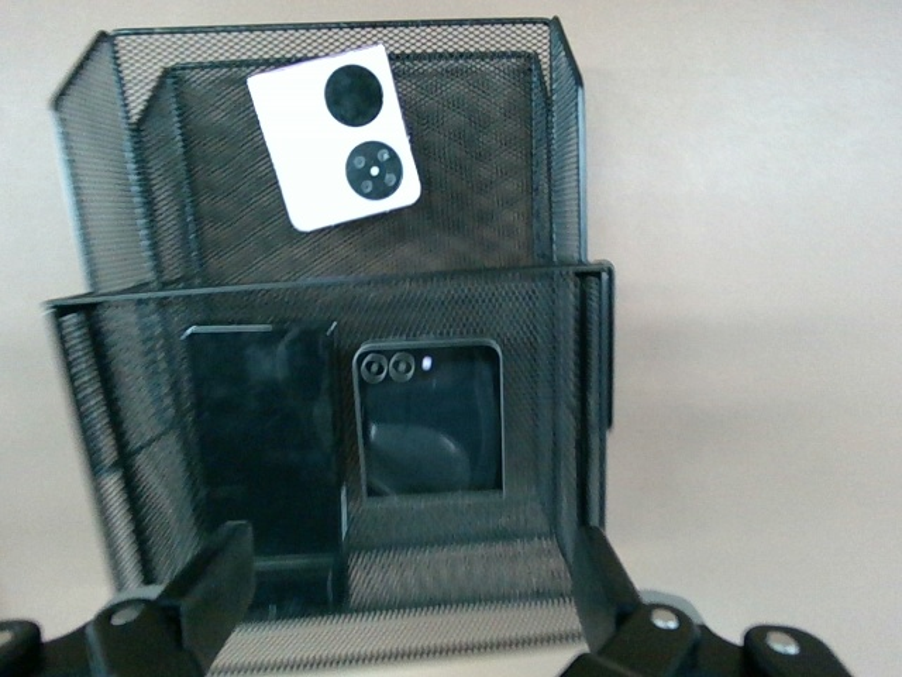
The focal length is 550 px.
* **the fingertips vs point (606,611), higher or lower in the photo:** higher
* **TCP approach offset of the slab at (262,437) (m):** 0.108
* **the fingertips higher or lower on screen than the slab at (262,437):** lower
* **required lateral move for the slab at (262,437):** left
